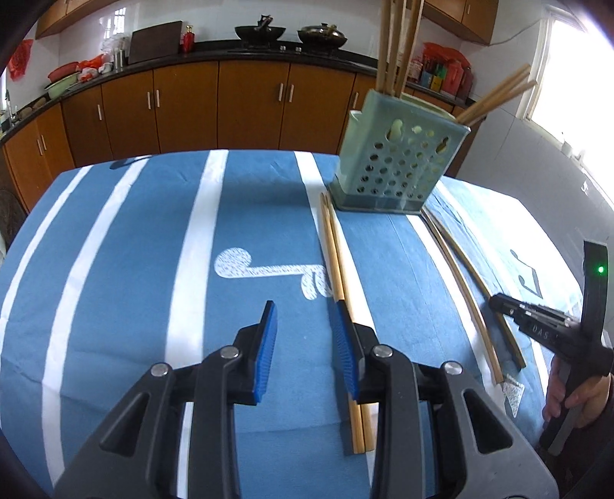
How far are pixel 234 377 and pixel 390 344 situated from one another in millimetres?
141

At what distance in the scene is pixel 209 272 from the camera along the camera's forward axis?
187 millimetres

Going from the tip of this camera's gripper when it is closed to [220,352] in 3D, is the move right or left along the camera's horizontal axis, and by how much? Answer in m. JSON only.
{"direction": "left", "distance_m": 0.031}

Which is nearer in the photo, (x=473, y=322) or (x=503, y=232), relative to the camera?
(x=473, y=322)

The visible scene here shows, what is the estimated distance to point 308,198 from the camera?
10.97 inches

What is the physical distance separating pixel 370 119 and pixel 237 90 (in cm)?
119.9

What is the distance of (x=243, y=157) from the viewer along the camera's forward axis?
0.320m

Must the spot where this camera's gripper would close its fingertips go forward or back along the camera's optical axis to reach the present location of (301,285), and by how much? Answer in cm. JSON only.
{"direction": "forward", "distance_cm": 6.5}

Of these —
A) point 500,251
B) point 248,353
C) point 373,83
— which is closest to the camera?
point 248,353

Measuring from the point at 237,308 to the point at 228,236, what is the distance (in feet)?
0.254

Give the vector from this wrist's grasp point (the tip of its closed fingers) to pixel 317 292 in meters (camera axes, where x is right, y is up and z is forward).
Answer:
(0.010, 0.000, 0.064)

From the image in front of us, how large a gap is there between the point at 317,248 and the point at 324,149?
1.365 meters

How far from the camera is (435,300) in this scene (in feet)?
0.681

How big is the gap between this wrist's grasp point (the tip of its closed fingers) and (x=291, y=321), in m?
0.047

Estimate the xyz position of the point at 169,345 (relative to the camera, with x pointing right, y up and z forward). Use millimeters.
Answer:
(-99, -68, 140)

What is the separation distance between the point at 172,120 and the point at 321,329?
1425 mm

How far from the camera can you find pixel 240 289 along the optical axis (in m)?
0.183

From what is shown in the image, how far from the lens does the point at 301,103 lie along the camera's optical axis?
115.5cm

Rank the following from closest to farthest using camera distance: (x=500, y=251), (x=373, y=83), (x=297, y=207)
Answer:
1. (x=297, y=207)
2. (x=500, y=251)
3. (x=373, y=83)

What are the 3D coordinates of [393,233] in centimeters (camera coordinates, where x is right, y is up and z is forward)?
(10.3, 2.0, 26.4)

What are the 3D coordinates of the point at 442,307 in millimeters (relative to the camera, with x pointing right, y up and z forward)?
(136, -57, 203)

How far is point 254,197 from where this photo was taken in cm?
26.3

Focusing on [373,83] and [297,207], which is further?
[373,83]

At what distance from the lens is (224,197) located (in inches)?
10.05

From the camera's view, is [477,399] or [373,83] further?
[373,83]

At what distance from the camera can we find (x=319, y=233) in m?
0.242

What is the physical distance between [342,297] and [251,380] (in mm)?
129
